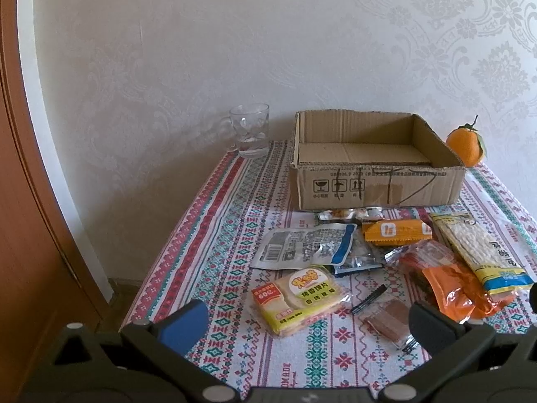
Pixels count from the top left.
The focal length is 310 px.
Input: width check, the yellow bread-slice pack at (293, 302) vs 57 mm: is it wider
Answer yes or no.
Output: Yes
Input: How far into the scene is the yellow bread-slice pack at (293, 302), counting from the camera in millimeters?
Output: About 283 mm
